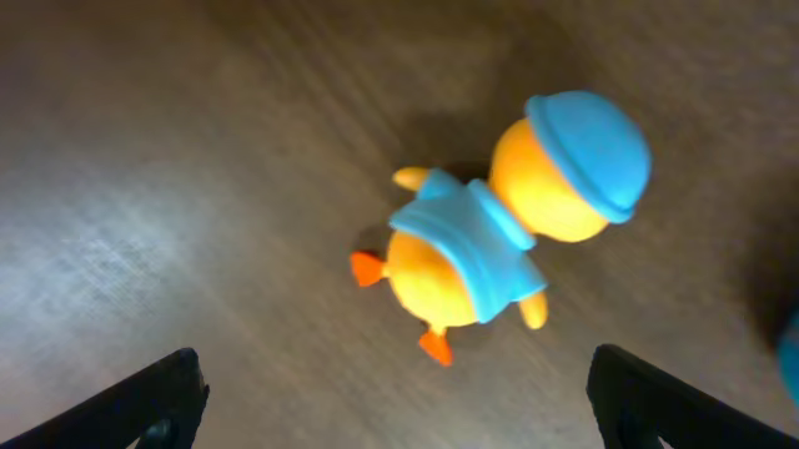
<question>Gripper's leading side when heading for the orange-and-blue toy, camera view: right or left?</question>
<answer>right</answer>
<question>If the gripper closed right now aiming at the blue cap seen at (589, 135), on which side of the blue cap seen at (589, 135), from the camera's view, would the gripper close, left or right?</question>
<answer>left</answer>
